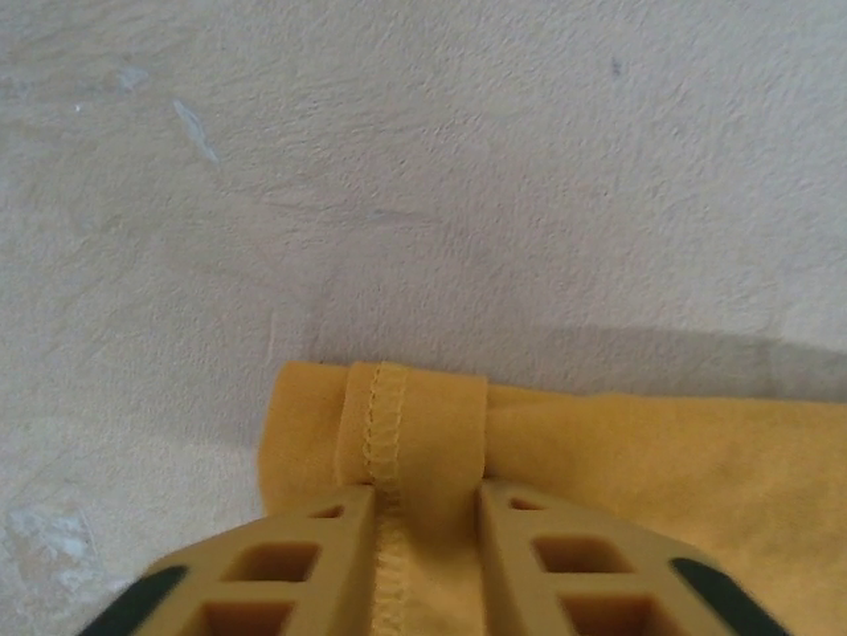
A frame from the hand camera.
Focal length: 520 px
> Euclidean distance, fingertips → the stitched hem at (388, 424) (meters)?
About 0.016 meters from the stitched hem at (388, 424).
